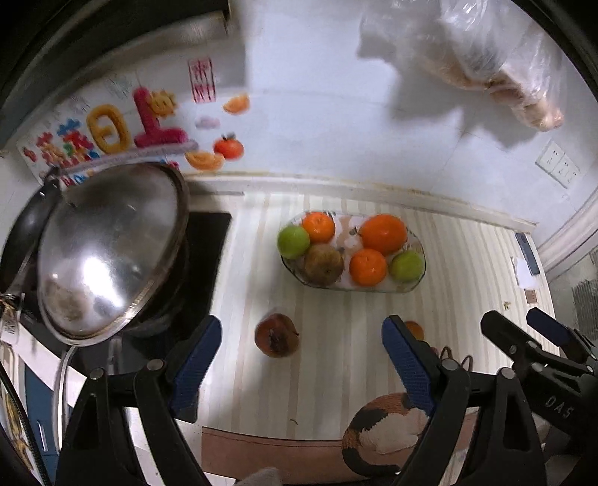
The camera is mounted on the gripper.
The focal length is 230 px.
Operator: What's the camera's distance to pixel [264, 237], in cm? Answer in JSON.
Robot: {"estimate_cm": 43.2}
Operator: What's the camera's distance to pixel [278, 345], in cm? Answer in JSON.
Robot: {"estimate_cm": 28.8}
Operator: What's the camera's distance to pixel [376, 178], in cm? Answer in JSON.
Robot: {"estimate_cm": 45.0}
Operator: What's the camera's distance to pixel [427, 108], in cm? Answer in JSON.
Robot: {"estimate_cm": 28.8}
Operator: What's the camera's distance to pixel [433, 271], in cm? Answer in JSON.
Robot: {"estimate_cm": 41.9}
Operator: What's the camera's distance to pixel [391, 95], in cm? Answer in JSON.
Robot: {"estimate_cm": 28.1}
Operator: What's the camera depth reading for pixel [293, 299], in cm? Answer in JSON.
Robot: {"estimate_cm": 37.7}
